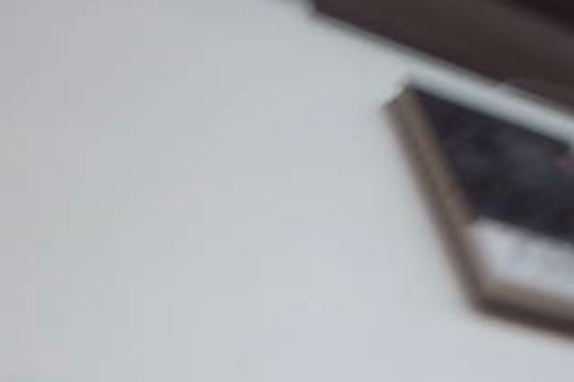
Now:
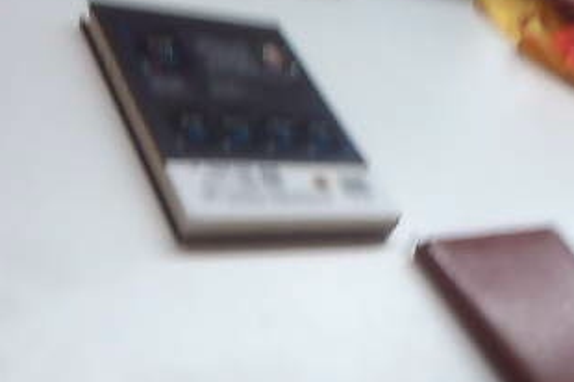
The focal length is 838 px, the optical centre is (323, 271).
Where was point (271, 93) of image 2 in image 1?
[568, 193]
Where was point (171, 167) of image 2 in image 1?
[479, 227]
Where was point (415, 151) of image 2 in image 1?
out of view
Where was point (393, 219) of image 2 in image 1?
out of view
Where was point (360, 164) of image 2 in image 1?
out of view
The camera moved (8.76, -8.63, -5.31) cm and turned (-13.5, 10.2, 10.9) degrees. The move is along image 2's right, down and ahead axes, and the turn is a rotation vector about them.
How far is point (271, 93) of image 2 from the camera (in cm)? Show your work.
Same point in image 1: (568, 193)
Lens distortion: small
Without the rotation = (568, 193) rotated by (13.5, -10.2, -10.9) degrees = (383, -40)
Parallax in y = -40 - 93 = -133 px
Pixels from centre = -40 - 271 = -311 px
Depth = (focal length × move down - pixels from centre × move ahead) / parallax = (838 × (-8.63) - (-311) × (-5.31)) / (-133) = (-7231.94 - 1651.41) / (-133) = -8883.35 / (-133) = 66.8 cm
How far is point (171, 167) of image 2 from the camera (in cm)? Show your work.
Same point in image 1: (479, 227)
Lens distortion: small
Without the rotation = (479, 227) rotated by (13.5, -10.2, -10.9) degrees = (301, 10)
Parallax in y = 10 - 167 = -157 px
Pixels from centre = 10 - 271 = -261 px
Depth = (focal length × move down - pixels from centre × move ahead) / parallax = (838 × (-8.63) - (-261) × (-5.31)) / (-157) = (-7231.94 - 1385.91) / (-157) = -8617.85 / (-157) = 54.9 cm
